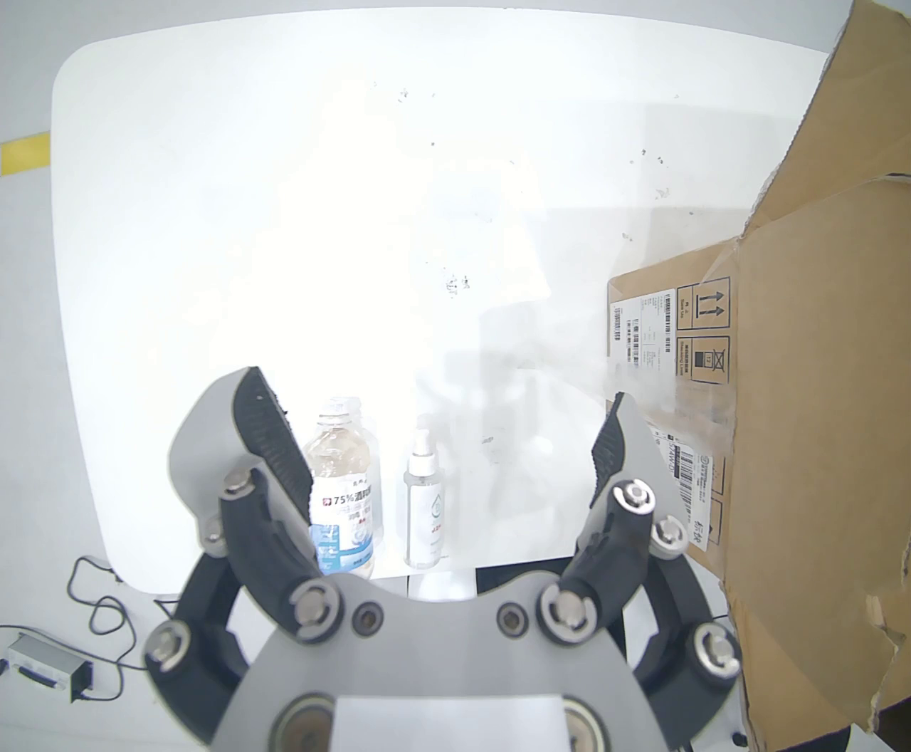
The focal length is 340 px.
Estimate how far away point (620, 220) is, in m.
0.353
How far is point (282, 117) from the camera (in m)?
0.319
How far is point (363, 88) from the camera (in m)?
0.322
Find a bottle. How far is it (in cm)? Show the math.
Location: (425, 505)
Endpoints: (423, 429), (424, 568)
Apparent size = √((424 - 423)² + (568 - 429)²) = 139 px
Real size ≈ 14.0 cm
Depth = focal length · real size / apparent size = 340 · 14.0 / 139 = 34.2 cm
